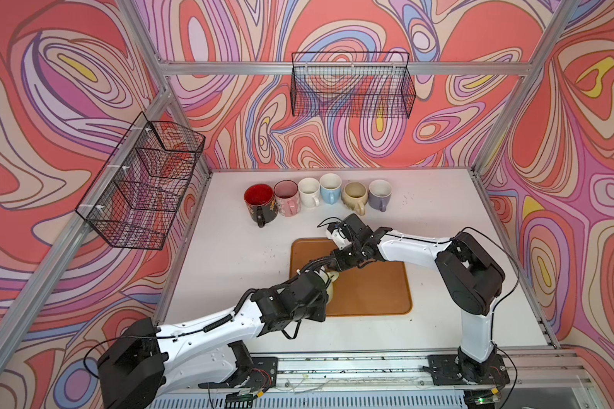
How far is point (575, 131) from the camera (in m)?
0.77
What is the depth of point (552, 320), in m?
0.86
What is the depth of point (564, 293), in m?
0.81
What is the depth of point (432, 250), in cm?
55.7
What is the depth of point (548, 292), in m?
0.87
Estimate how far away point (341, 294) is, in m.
0.89
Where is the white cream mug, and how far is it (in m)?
(308, 187), 1.071 m
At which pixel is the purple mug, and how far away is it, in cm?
(379, 193), 110.8 cm
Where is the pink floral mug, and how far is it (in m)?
(286, 196), 1.004 m
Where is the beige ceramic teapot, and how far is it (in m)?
(355, 192), 1.110 m
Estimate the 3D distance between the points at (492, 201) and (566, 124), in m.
0.44
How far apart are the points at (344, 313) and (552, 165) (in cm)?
75.9
